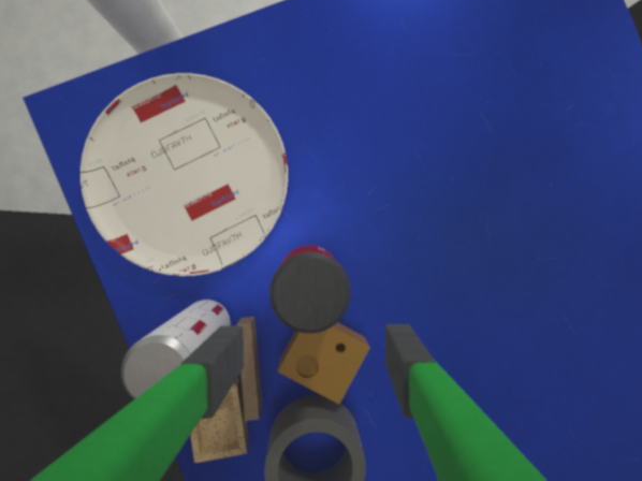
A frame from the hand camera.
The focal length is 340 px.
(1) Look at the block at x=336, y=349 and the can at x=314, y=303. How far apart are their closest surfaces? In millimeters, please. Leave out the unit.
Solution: 5
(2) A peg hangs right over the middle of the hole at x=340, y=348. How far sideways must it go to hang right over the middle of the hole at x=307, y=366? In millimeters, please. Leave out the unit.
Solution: 39
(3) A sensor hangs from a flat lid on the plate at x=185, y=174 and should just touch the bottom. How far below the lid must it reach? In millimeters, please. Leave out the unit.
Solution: 13
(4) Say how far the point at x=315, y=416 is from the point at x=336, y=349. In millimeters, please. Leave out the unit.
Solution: 68
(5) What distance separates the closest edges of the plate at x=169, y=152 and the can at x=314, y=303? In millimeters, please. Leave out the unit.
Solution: 31
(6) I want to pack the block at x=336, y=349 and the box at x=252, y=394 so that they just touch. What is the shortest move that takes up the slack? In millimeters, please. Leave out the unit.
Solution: 24
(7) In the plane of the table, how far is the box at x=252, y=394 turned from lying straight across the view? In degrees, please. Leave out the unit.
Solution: 85
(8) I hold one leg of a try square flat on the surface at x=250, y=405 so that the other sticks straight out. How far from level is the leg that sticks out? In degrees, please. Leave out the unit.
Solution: 90
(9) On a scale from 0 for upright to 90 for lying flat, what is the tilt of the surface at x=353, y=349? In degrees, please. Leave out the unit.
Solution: 90
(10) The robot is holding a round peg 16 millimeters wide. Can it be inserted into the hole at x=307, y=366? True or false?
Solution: true
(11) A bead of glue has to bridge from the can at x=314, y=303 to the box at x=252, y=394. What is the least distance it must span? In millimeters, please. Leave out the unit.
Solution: 46
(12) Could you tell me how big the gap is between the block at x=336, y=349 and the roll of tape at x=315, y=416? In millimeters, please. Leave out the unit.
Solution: 12
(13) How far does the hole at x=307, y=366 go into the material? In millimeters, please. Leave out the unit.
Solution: 6
